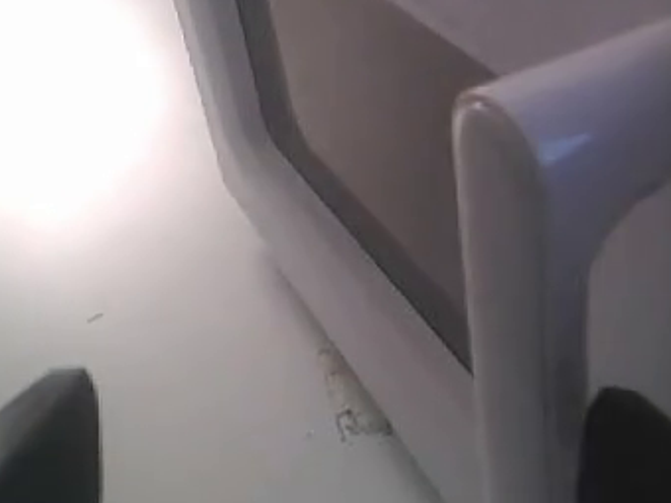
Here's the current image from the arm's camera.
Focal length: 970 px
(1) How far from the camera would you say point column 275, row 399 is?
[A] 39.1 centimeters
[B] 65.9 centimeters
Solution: A
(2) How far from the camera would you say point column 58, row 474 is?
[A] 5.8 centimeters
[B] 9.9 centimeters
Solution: B
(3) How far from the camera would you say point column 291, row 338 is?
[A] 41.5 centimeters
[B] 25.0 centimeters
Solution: A
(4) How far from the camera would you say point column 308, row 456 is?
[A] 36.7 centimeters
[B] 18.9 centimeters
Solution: A
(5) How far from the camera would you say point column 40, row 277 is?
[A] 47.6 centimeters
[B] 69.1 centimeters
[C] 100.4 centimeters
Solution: A
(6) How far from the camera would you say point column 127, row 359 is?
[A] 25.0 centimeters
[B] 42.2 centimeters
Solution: B
